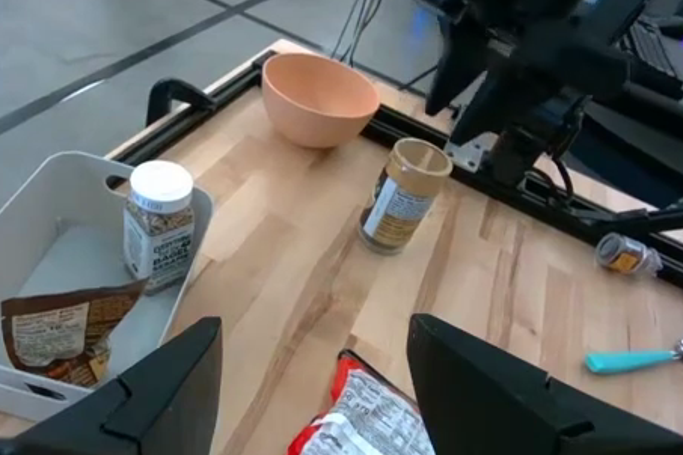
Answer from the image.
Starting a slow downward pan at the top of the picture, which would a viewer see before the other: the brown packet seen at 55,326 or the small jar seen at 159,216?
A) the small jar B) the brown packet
A) the small jar
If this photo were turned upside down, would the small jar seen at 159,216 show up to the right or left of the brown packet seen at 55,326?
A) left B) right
A) left
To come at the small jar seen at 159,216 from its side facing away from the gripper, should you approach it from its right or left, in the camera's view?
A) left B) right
A) left
